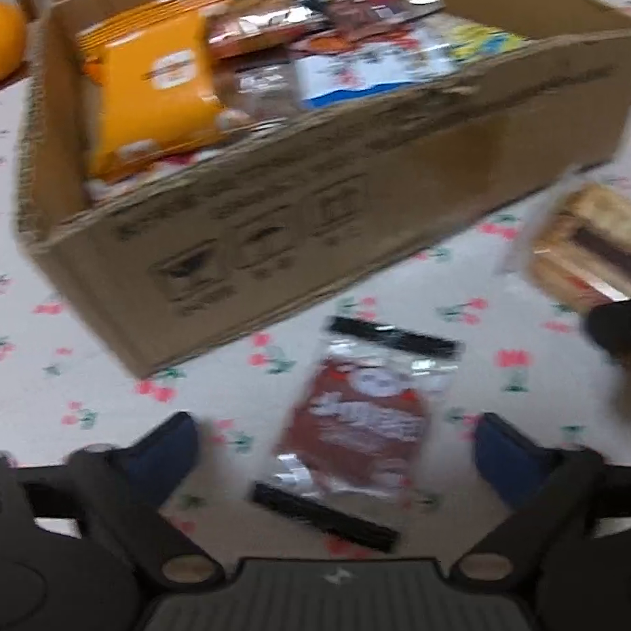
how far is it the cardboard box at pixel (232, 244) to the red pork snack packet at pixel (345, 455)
roughly 7.4 cm

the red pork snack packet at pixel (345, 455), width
roughly 4.4 cm

